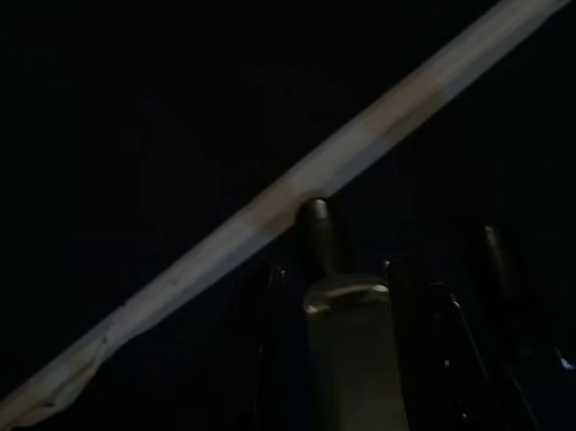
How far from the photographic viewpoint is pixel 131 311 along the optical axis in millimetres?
700

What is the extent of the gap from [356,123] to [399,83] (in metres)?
0.086

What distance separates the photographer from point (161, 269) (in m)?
0.693

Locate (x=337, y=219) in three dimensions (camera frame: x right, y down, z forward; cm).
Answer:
(7.1, 0.5, 65.1)

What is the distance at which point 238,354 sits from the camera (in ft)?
0.260

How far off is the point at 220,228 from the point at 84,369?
0.320 m

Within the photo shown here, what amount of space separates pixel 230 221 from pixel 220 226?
0.015 m

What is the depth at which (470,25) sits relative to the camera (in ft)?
2.190

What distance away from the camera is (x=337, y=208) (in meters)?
0.665

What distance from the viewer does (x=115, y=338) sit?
2.324 ft

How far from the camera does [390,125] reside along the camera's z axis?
0.671 meters

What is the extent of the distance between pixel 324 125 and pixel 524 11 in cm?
33.5

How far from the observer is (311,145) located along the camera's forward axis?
2.219 feet

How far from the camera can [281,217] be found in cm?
66.7

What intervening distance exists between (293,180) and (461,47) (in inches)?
12.37

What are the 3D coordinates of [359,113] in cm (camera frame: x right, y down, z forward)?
(10.4, -14.9, 67.1)

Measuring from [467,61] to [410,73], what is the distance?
8.5 centimetres

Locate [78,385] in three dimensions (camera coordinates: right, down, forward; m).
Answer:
(-0.332, 0.270, 0.731)
